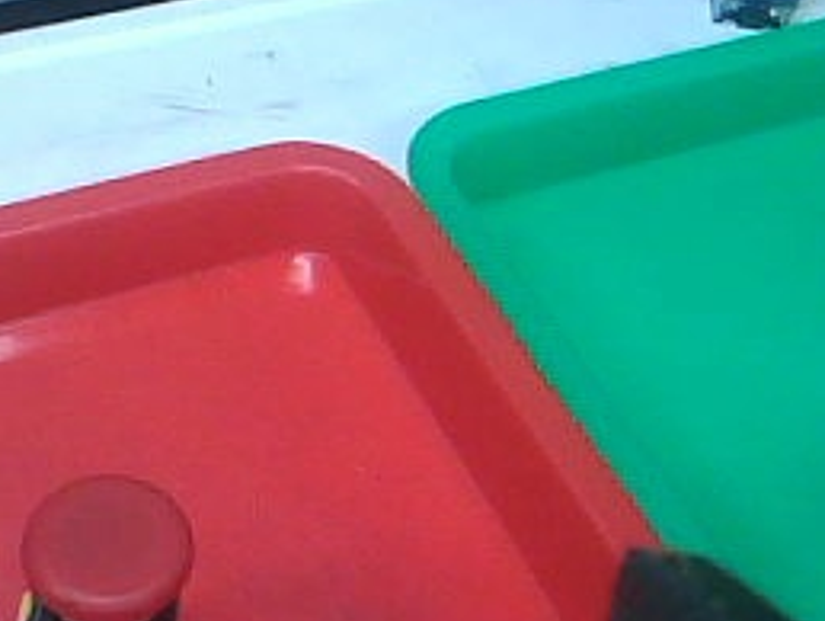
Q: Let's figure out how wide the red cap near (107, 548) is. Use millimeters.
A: 37 millimeters, roughly.
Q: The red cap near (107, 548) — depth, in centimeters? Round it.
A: I'd say 35 centimeters.
